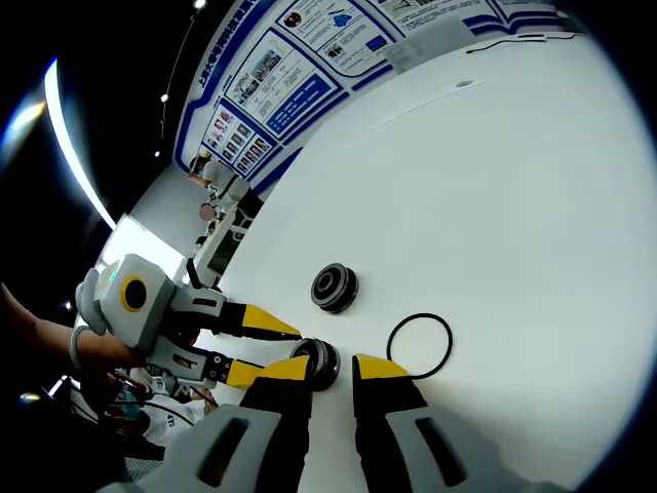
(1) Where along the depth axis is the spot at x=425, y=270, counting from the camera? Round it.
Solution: approx. 15 cm
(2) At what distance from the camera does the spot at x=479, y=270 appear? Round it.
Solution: approx. 12 cm
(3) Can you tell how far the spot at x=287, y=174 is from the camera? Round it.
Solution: approx. 75 cm
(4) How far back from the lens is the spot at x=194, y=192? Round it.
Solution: approx. 350 cm
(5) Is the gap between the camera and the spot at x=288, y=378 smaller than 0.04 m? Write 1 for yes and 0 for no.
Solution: 0
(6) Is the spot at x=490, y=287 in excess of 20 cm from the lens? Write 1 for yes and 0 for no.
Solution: 0
